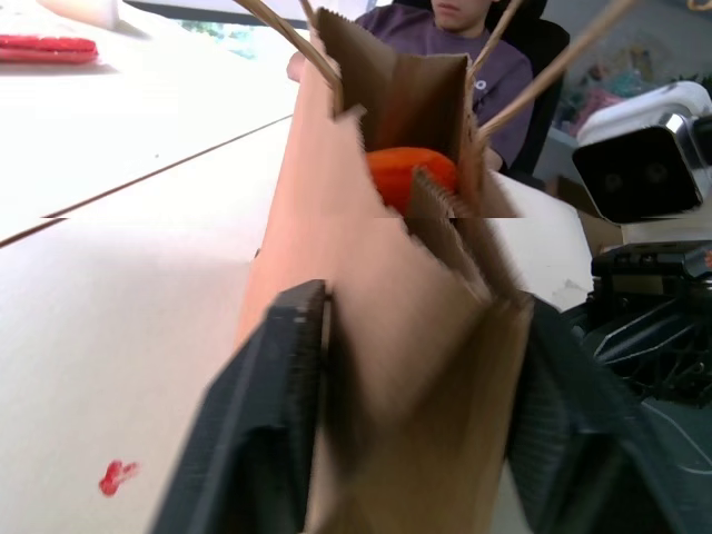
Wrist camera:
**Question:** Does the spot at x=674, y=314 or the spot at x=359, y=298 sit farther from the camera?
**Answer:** the spot at x=674, y=314

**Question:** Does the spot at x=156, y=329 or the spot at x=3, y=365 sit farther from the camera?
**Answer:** the spot at x=156, y=329

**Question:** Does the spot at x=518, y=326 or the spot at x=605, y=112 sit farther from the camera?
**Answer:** the spot at x=605, y=112

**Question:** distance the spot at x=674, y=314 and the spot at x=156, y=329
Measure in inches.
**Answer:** about 8.6 inches

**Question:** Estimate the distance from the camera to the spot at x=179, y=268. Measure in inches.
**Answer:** about 9.9 inches

